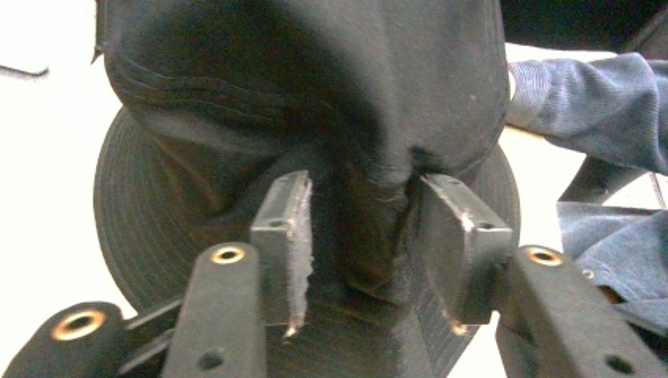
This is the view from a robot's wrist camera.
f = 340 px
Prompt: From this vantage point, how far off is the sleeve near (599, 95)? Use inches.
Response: 15.6 inches

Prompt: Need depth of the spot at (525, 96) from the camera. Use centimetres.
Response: 40.2 centimetres

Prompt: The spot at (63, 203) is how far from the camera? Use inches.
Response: 13.6 inches

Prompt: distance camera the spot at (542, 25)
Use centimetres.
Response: 127.8 centimetres

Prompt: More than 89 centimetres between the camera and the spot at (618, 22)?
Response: Yep

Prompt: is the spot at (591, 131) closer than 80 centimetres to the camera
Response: Yep

